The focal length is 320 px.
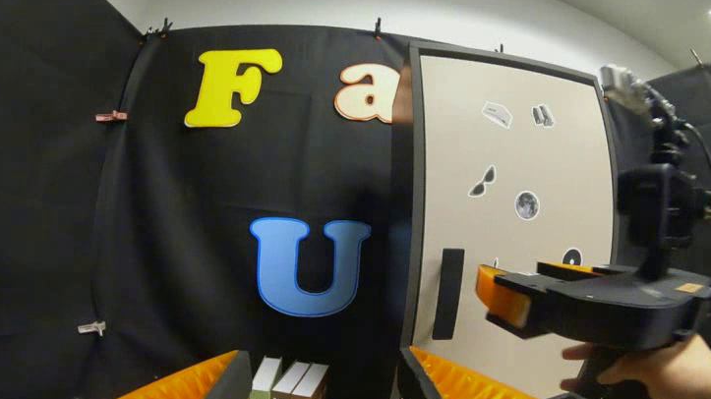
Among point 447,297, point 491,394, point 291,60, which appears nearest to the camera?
point 491,394

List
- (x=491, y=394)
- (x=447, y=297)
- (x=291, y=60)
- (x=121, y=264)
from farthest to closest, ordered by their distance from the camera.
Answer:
1. (x=291, y=60)
2. (x=121, y=264)
3. (x=447, y=297)
4. (x=491, y=394)

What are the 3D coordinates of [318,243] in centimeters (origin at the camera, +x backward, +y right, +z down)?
(-88.3, -10.5, 14.2)

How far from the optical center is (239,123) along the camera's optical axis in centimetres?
86.8

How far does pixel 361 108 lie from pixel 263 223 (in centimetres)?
49.4

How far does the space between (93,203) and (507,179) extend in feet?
3.21

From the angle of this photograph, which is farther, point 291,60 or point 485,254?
point 291,60

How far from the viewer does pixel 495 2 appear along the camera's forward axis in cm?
111.1

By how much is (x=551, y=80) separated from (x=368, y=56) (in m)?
0.67

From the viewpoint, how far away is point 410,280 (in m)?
0.44

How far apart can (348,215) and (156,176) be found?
0.57 meters

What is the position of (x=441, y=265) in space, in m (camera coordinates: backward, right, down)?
(-0.432, 0.124, 0.107)

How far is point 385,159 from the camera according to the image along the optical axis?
0.93 m

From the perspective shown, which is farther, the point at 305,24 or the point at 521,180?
the point at 305,24

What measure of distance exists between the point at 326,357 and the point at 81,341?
0.73m

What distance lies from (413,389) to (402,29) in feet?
4.04

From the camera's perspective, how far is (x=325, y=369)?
0.61 m

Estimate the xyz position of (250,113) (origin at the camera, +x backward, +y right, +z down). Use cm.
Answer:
(-88.1, -31.3, -29.8)

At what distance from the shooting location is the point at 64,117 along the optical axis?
1.676ft

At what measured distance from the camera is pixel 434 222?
0.44 meters

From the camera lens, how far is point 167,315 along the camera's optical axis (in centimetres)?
74.6

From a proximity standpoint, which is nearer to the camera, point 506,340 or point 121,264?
point 506,340

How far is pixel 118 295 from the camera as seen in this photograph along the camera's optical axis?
0.67m
